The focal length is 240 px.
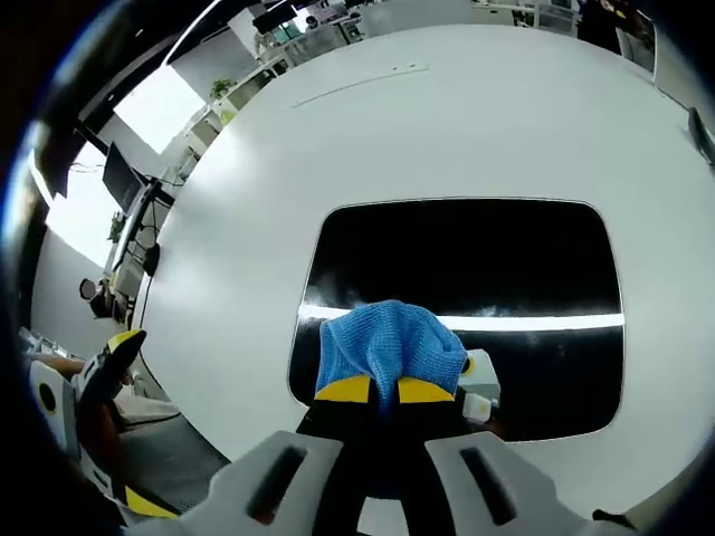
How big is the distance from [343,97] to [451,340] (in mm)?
402

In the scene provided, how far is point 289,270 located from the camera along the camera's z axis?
0.197 metres

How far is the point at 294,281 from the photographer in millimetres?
189

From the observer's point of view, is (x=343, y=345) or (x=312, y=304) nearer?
(x=343, y=345)

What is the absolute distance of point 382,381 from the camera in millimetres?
92

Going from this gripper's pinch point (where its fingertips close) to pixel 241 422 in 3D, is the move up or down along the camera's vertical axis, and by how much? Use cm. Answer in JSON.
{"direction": "down", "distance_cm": 8.0}

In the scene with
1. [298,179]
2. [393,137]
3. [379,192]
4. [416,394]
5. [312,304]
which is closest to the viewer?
[416,394]

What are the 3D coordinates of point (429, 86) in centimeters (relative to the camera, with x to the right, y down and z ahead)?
(8.5, -26.4, 24.9)

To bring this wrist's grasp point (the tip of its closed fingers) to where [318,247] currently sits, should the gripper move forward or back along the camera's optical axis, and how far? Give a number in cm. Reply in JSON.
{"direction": "forward", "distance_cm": 6.2}

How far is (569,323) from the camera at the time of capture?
0.321ft

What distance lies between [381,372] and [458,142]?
20.5cm

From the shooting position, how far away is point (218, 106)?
2.481 m

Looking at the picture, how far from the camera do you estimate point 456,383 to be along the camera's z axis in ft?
0.323

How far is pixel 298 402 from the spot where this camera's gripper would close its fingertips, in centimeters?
7.6

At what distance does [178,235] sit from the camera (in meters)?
0.377

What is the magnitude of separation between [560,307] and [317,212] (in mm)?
208

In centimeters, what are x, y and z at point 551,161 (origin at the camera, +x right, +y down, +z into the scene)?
(15.9, -9.7, 14.3)

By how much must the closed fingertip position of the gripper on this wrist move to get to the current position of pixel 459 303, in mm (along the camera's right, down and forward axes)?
(42, -37, 3)

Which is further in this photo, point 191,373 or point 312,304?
point 191,373

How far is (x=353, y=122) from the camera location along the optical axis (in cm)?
26.3

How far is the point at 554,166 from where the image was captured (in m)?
0.140

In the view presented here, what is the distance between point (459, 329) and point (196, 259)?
0.359 meters

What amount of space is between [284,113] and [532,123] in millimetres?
459

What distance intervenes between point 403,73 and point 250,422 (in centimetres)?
52.4

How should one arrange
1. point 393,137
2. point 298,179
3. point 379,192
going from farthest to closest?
point 298,179, point 393,137, point 379,192

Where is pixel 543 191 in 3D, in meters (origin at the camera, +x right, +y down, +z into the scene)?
(0.134, -0.062, 0.136)

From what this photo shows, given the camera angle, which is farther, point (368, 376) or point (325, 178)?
point (325, 178)
